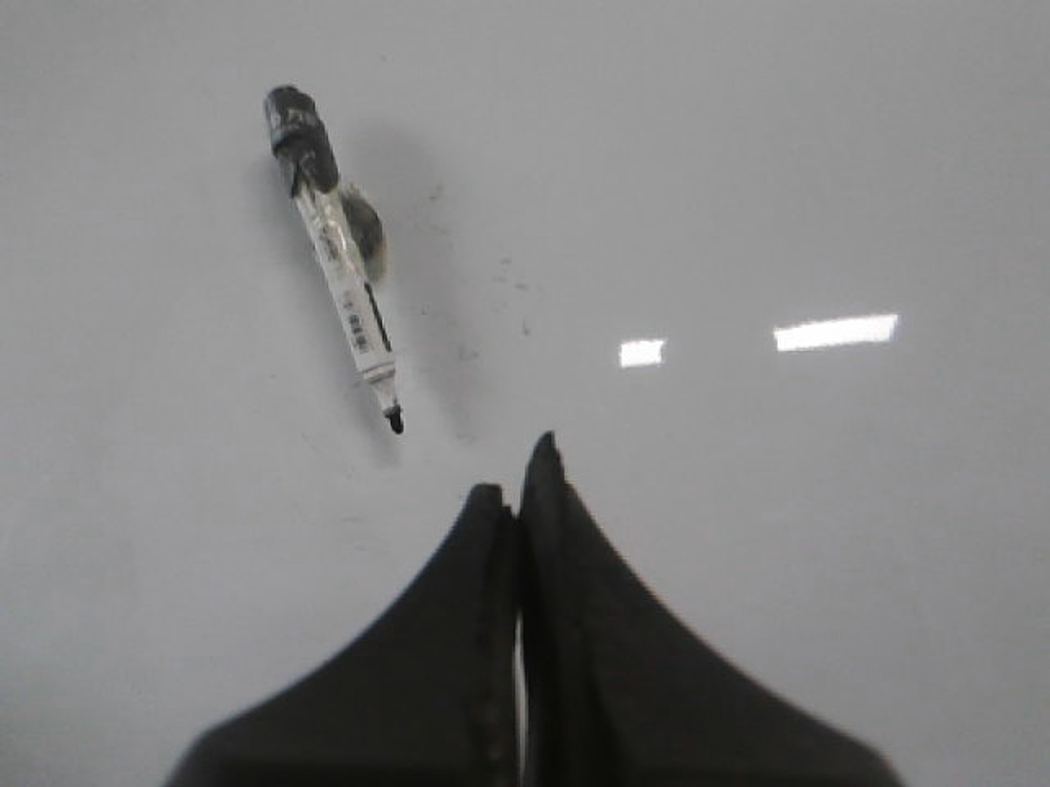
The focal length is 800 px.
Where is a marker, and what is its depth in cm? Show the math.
Position in the image: (333, 246)
Edges: (287, 86), (395, 362)
Span in pixels = sqrt((395 - 287)^2 + (362 - 86)^2) = 296 px
True span: about 11.4 cm
Depth = focal length * true span / span in pixels = 800 * 11.4 / 296 = 30.8 cm
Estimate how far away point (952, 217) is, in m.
0.322
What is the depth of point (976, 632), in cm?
30.9
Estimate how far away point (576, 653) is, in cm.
7.4
